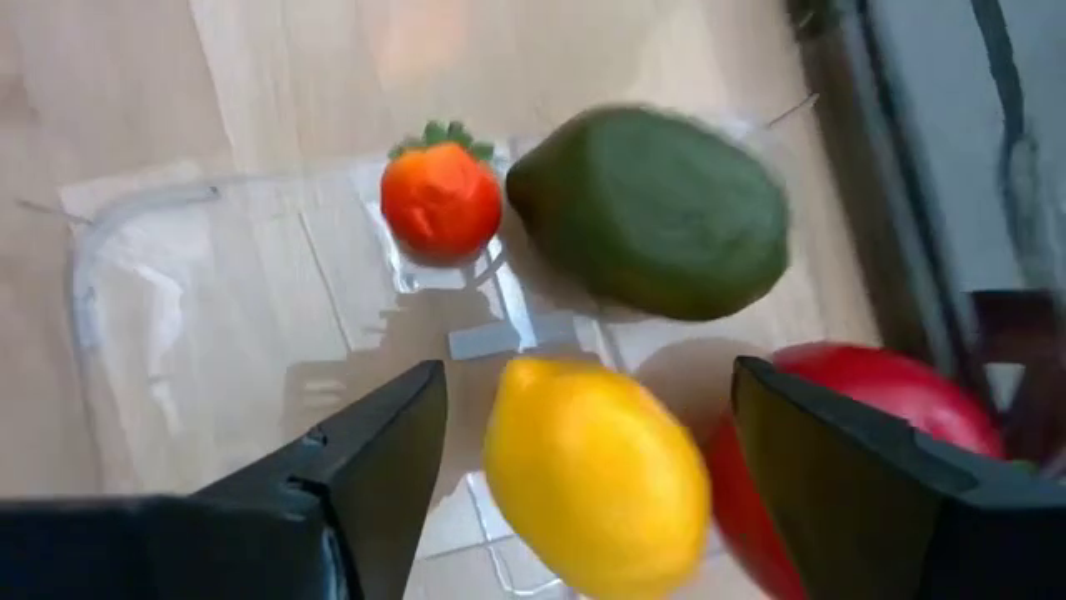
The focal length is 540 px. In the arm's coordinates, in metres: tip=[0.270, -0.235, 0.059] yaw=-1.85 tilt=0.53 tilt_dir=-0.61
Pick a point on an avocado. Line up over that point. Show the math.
Avocado: pixel (653, 207)
Spot straight below the gripper: (569, 393)
Offset right in the image ≈ 0.021 m
Offset up in the image ≈ 0.043 m
Image right, in the arm's axes = (cos(yaw), sin(yaw)) = (cos(-1.85), sin(-1.85)) = (-0.276, -0.961)
Image up, in the arm's axes = (-sin(yaw), cos(yaw)) = (0.961, -0.276)
Move = offset right × image right + offset up × image up = 0.021 × (-0.276, -0.961) + 0.043 × (0.961, -0.276) = (0.036, -0.032) m
Target = tip + move = (0.270, -0.235) + (0.036, -0.032) = (0.306, -0.267) m
Distance to move = √(0.036² + (-0.032)²) = 0.048 m
Lined up to begin with (within 0.02 m)? 0.048 ≥ 0.02, so no
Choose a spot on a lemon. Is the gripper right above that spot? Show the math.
Lemon: pixel (597, 474)
Spot straight below the gripper: (569, 393)
Offset right in the image ≈ 0.004 m
Offset up in the image ≈ -0.017 m
Image right, in the arm's axes = (cos(yaw), sin(yaw)) = (cos(-1.85), sin(-1.85)) = (-0.276, -0.961)
Image up, in the arm's axes = (-sin(yaw), cos(yaw)) = (0.961, -0.276)
Move = offset right × image right + offset up × image up = 0.004 × (-0.276, -0.961) + (-0.017) × (0.961, -0.276) = (-0.017, 0.001) m
Target = tip + move = (0.270, -0.235) + (-0.017, 0.001) = (0.253, -0.234) m
Distance to move = √((-0.017)² + 0.001²) = 0.017 m
Lined up (within 0.02 m)? 0.017 < 0.02, so yes
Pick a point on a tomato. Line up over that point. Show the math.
Tomato: pixel (913, 397)
Spot straight below the gripper: (569, 393)
Offset right in the image ≈ 0.071 m
Offset up in the image ≈ 0.000 m
Image right, in the arm's axes = (cos(yaw), sin(yaw)) = (cos(-1.85), sin(-1.85)) = (-0.276, -0.961)
Image up, in the arm's axes = (-sin(yaw), cos(yaw)) = (0.961, -0.276)
Move = offset right × image right + offset up × image up = 0.071 × (-0.276, -0.961) + 0.000 × (0.961, -0.276) = (-0.020, -0.068) m
Target = tip + move = (0.270, -0.235) + (-0.020, -0.068) = (0.250, -0.303) m
Distance to move = √((-0.020)² + (-0.068)²) = 0.071 m
Lined up to begin with (within 0.02 m)? 0.071 ≥ 0.02, so no
